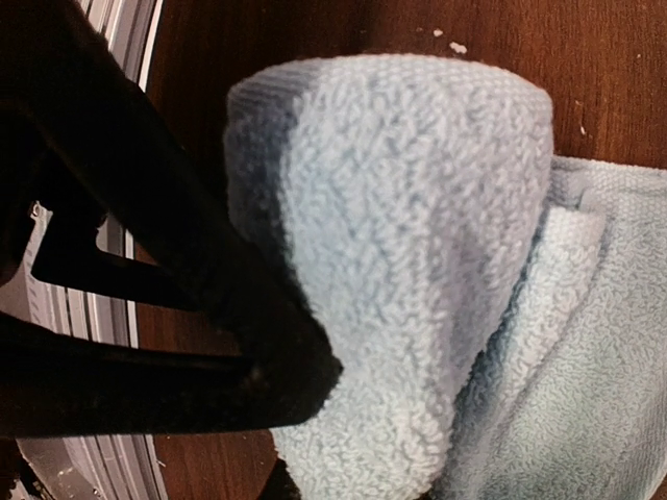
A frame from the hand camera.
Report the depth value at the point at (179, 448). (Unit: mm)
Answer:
153
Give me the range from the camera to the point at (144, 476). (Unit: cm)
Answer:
18.6
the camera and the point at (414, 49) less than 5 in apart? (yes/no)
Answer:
Yes.
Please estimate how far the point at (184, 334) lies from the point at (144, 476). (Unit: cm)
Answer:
15.4
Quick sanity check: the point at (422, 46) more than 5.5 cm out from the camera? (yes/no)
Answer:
Yes.
